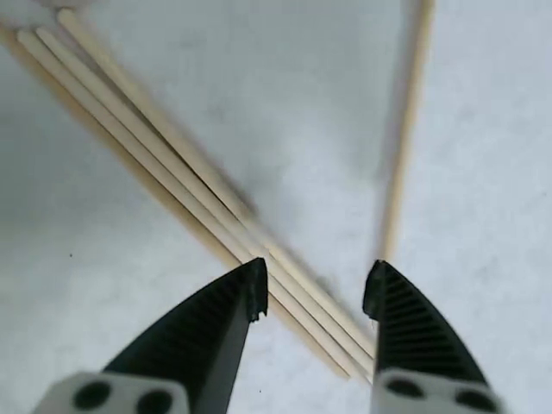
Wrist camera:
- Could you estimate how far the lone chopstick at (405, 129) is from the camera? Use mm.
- 178 millimeters.
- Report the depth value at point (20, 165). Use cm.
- 17.2 centimeters.
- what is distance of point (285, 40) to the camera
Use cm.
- 16.2 centimeters.
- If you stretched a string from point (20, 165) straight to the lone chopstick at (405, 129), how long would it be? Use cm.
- 17.2 centimeters.
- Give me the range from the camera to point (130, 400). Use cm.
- 7.2 centimeters.
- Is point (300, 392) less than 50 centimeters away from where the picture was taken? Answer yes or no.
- Yes.
